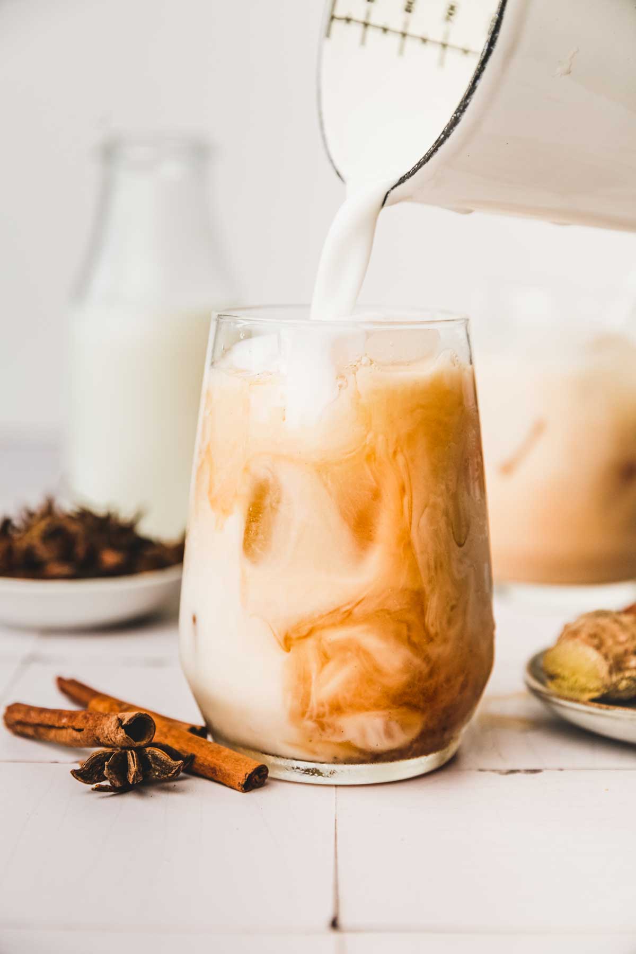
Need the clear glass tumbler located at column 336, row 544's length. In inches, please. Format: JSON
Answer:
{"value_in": 4.4}
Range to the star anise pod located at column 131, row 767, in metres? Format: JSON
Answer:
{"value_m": 0.403}
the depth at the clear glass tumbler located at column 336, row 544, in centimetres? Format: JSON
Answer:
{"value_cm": 39.2}
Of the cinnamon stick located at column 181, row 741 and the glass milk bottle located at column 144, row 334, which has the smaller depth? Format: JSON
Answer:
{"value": "cinnamon stick"}
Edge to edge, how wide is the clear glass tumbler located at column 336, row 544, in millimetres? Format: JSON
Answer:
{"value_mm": 72}
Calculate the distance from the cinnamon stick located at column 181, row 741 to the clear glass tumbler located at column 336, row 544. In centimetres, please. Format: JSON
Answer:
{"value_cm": 6.9}
